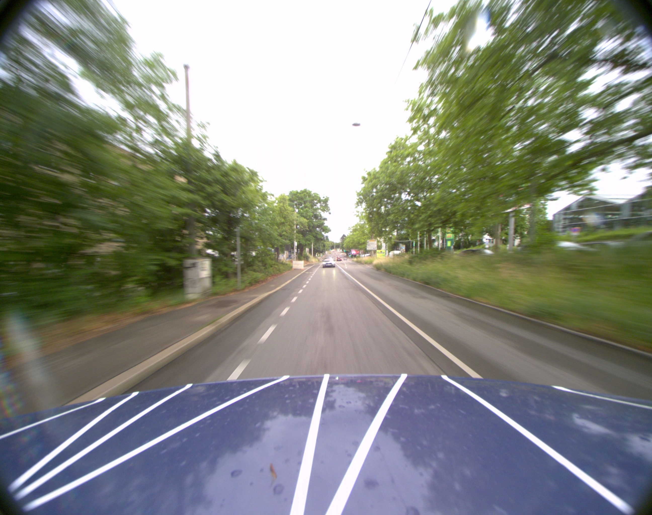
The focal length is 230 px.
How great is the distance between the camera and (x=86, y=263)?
660 centimetres

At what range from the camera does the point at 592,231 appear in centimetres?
2367

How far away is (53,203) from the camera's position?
4.48 m

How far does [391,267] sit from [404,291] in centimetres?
1052

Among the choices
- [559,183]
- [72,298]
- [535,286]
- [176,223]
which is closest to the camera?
[72,298]

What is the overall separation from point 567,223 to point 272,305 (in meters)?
35.7

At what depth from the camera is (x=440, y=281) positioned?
1106 centimetres

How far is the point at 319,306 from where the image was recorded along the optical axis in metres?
7.89

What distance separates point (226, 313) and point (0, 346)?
3789 mm

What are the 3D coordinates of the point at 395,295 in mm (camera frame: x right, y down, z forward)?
(3021, 1547, 10100)

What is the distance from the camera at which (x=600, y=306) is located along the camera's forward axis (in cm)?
459

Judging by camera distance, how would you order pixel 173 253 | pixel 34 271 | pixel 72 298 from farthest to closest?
pixel 173 253 > pixel 34 271 > pixel 72 298

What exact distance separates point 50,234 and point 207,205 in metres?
4.36

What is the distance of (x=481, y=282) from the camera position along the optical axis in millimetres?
8792

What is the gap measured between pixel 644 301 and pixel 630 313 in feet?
1.84

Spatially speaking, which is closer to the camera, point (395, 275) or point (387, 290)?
point (387, 290)

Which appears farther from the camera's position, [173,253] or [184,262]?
[173,253]

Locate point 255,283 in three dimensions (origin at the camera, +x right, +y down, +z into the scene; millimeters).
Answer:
(-4141, 1354, 13290)

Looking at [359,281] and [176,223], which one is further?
[359,281]

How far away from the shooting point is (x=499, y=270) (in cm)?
1047

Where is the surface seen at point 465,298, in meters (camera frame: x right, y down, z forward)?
(5.33, 1.49, 8.85)

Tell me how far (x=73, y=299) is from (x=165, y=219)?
2.34 metres

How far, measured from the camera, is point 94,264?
6605 mm
